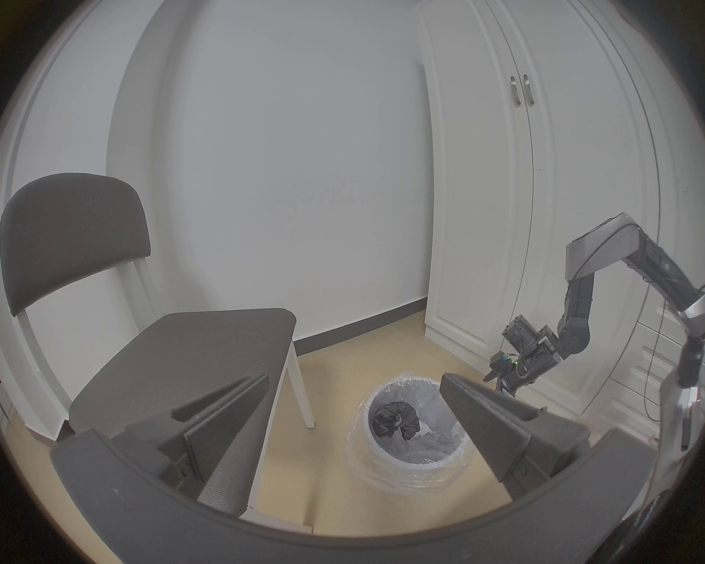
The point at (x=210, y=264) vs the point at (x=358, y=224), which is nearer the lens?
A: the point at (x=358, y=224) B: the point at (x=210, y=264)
B
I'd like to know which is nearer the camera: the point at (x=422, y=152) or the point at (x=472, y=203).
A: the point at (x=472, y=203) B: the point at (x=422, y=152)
A
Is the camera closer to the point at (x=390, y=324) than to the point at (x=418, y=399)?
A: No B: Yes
A
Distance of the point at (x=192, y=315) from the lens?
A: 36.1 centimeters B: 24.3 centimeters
A
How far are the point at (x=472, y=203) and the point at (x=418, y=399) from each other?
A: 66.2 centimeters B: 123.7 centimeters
A
